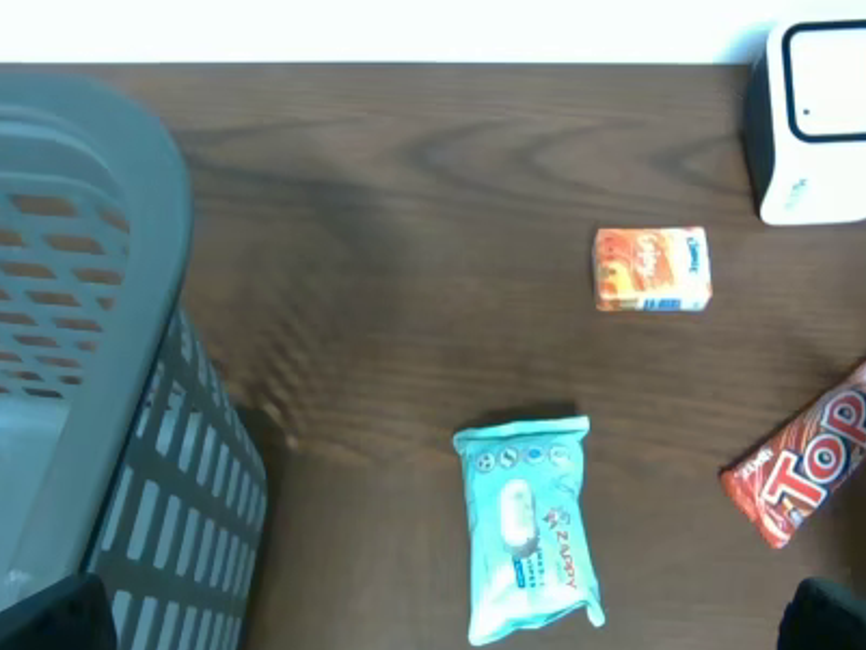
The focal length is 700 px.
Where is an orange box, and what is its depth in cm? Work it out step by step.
Location: (648, 260)
Opposite edges: (594, 268), (709, 268)
Size in the image = 709 - 594 = 115 px
Actual size: about 7.6 cm
Distance from the camera = focal length * actual size / size in the image = 700 * 7.6 / 115 = 46.3 cm
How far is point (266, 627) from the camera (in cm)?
42.3
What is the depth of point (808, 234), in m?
0.510
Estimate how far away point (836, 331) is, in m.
0.478
